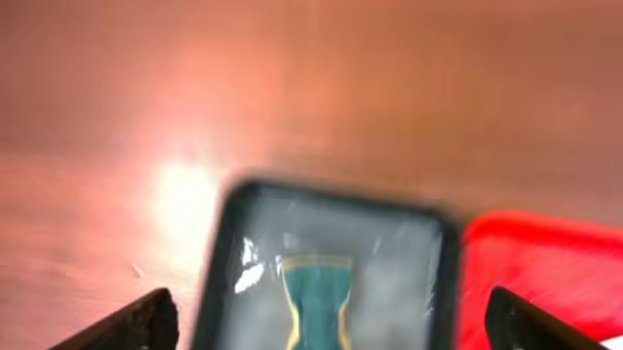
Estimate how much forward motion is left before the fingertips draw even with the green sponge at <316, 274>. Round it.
Approximately 14 cm

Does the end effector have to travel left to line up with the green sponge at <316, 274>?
Yes

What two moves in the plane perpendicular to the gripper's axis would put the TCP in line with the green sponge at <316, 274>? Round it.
Left 1 cm; down 11 cm

